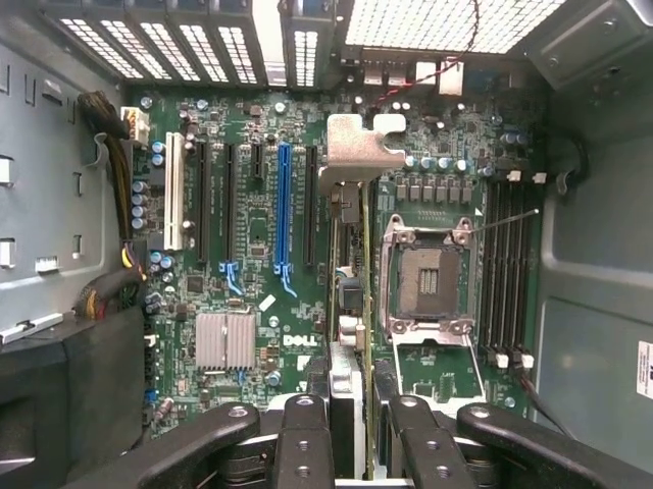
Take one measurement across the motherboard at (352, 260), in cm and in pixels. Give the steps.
Real size ≈ 30.4 cm
Endpoints: (149, 260), (537, 260)
Size in the image = 537 − 149 = 388 px
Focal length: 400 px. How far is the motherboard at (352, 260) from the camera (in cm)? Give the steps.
Depth = focal length × real size / size in the image = 400 × 30.4 / 388 = 31.3 cm
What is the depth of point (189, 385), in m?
0.313
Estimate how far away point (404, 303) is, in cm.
31.7
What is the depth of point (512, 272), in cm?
32.0
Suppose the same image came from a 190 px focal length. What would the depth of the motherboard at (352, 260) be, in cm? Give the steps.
Depth = focal length × real size / size in the image = 190 × 30.4 / 388 = 14.9 cm
